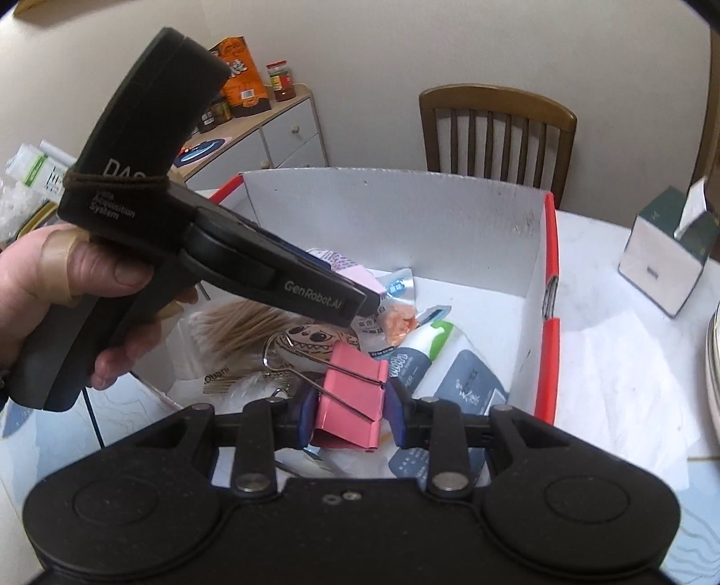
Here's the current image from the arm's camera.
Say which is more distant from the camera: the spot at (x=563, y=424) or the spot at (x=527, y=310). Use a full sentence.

Of the spot at (x=563, y=424) and the spot at (x=527, y=310), the camera is farther from the spot at (x=527, y=310).

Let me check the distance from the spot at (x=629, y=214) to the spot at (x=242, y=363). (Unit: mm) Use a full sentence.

distance from the spot at (x=629, y=214) to the spot at (x=242, y=363) is roughly 1215 millimetres

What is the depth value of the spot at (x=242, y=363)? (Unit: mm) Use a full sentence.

The spot at (x=242, y=363) sits 218 millimetres from the camera.

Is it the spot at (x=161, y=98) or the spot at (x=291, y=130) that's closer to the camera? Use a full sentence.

Between the spot at (x=291, y=130) and the spot at (x=161, y=98), the nearer to the camera turns out to be the spot at (x=161, y=98).

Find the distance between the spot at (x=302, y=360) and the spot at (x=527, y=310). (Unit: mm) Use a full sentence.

Measured point to point, the spot at (x=302, y=360) and the spot at (x=527, y=310) are 179 millimetres apart.

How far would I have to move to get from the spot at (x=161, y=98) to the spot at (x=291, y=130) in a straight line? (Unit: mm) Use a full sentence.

Measured point to point, the spot at (x=161, y=98) and the spot at (x=291, y=130) are 930 millimetres apart.

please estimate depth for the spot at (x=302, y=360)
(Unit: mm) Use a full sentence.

Measured from the camera, the spot at (x=302, y=360) is 203 millimetres away.

